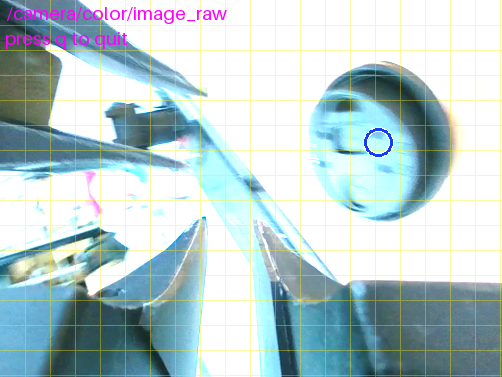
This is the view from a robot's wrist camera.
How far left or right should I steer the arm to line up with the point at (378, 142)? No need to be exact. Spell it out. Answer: Right by seven centimetres.
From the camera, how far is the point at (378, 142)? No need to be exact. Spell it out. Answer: Seventeen centimetres.
